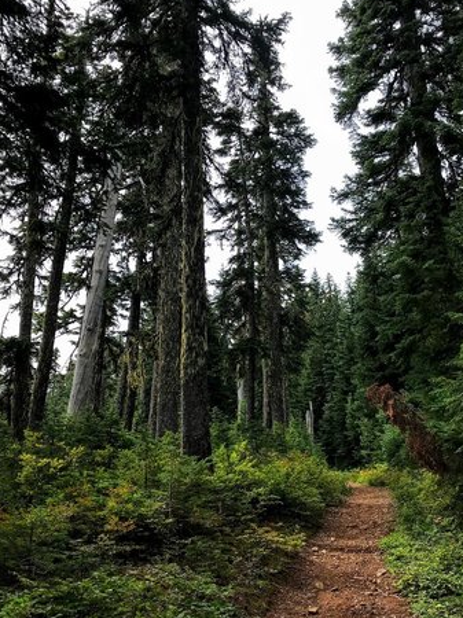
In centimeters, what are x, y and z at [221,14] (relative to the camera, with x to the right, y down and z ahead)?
(-22, -648, 1154)

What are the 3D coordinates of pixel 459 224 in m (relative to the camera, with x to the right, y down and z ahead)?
(4.49, -1.67, 10.58)

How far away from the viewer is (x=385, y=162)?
1429 centimetres

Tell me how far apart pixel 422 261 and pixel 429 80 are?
16.7 ft

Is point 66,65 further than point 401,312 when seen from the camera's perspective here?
No

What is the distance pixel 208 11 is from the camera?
37.3 ft

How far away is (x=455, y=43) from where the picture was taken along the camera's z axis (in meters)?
11.7

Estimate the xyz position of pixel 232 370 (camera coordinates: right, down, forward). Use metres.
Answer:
(0.05, 2.78, 23.95)

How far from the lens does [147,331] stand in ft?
60.1

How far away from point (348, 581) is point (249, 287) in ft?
52.3

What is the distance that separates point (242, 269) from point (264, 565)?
636 inches

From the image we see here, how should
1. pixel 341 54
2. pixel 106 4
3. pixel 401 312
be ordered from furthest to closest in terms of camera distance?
pixel 341 54 > pixel 401 312 > pixel 106 4

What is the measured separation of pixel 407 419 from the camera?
9.33 meters

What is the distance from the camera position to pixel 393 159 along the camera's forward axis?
14260 mm

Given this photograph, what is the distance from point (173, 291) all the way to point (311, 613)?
8.82 m

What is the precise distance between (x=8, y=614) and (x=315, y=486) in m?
11.5

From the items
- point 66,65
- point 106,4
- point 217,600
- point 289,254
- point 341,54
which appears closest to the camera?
point 217,600

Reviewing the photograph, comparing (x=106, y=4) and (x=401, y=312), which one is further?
(x=401, y=312)

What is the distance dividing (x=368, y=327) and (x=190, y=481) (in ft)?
49.6

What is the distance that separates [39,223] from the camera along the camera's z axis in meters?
12.3

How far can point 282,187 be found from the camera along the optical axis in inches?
887

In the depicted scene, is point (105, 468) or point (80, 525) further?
point (105, 468)

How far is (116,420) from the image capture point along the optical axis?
1242cm
